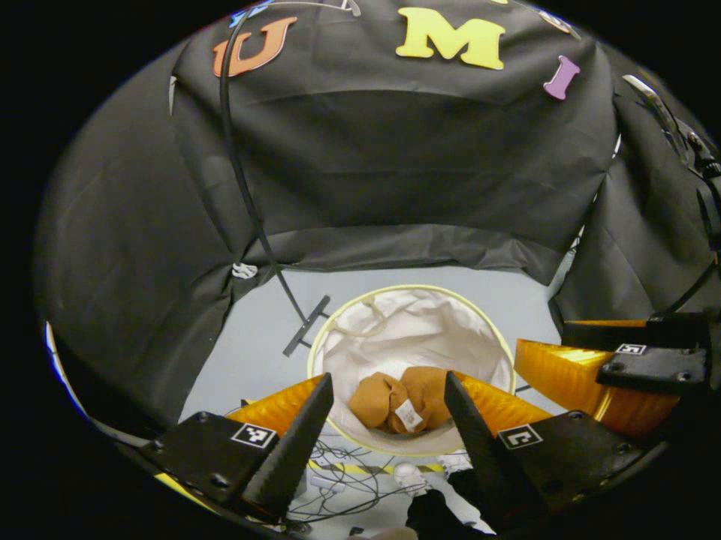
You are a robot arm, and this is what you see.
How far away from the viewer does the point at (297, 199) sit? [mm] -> 808mm
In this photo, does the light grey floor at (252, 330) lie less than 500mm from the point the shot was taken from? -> nope
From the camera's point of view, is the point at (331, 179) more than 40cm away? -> yep
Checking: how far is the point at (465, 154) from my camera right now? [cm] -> 63.5cm
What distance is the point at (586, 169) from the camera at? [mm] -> 505mm
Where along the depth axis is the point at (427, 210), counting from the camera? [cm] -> 82.0cm
